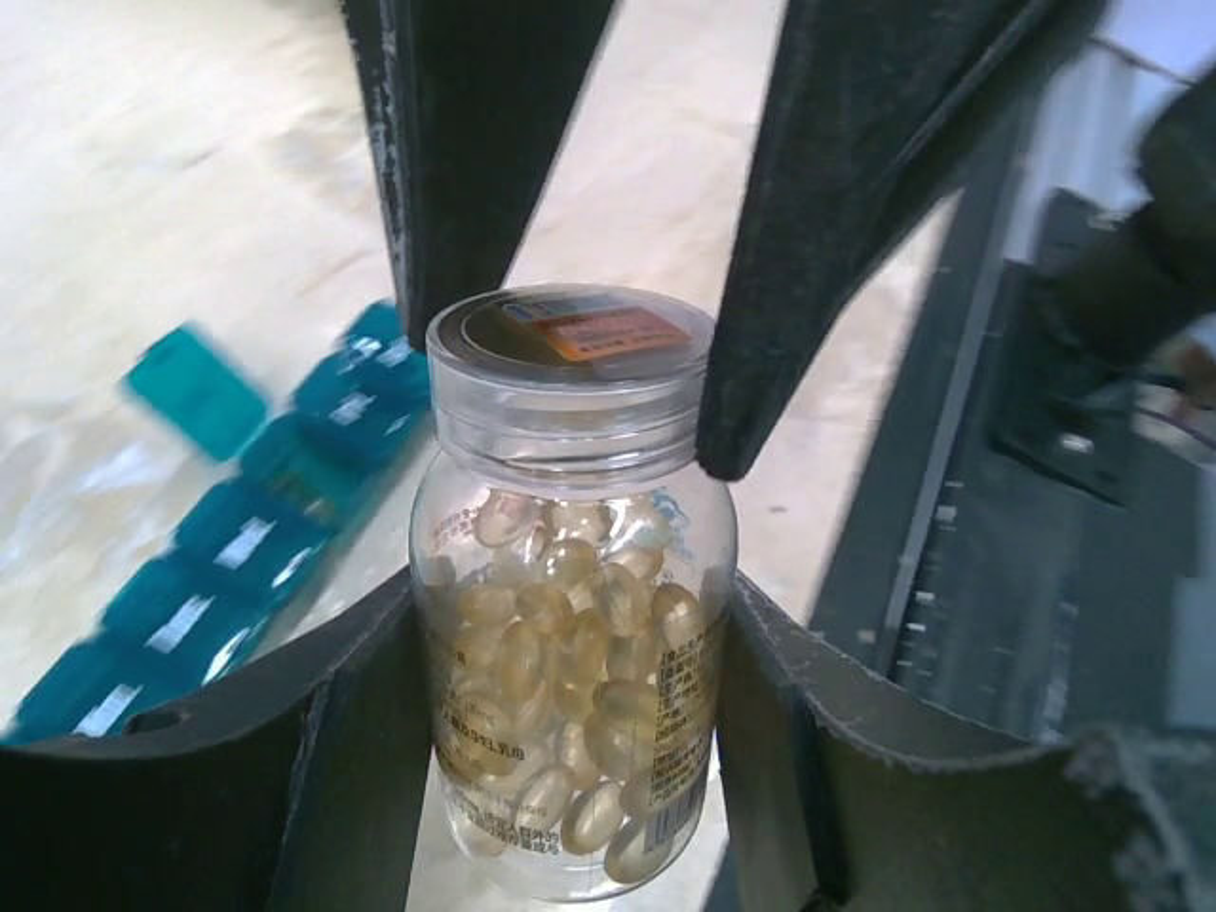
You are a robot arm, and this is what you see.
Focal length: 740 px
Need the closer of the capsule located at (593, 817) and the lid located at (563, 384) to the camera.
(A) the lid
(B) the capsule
A

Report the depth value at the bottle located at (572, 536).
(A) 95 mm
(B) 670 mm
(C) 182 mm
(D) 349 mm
A

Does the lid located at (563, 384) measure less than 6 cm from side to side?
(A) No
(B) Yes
B

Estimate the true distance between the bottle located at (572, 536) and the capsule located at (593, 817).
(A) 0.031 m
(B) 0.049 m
B

